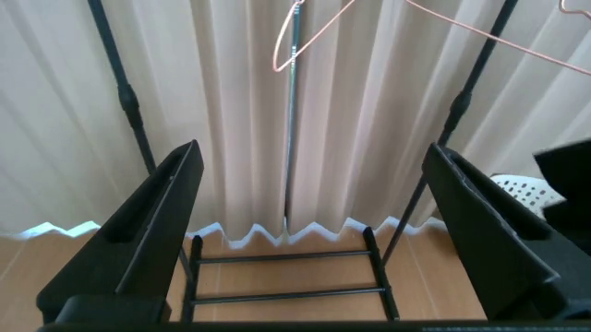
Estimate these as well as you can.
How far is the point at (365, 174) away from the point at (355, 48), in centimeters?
55.0 cm

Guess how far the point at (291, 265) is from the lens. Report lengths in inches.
49.5 in

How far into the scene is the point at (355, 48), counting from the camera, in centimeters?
78.8 cm

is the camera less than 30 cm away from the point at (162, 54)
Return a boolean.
false

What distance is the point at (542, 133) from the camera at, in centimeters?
106.3 cm

